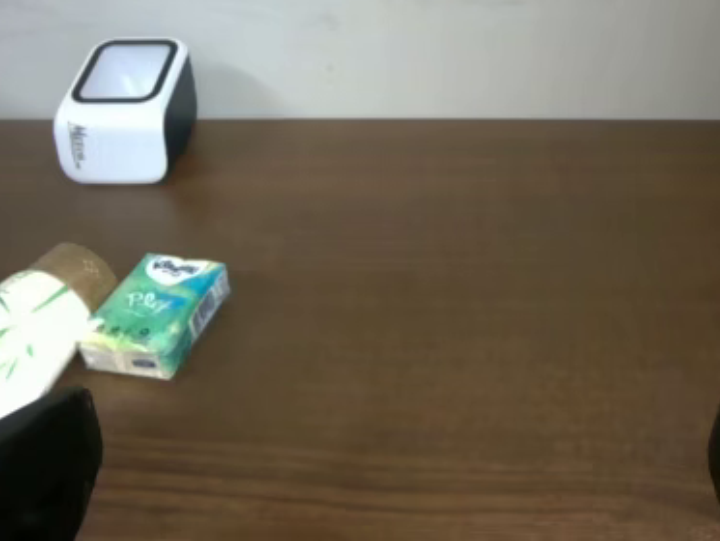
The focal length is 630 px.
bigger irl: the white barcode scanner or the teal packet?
white barcode scanner

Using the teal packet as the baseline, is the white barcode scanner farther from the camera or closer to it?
farther

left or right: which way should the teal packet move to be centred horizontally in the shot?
right

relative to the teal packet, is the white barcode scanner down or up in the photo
up

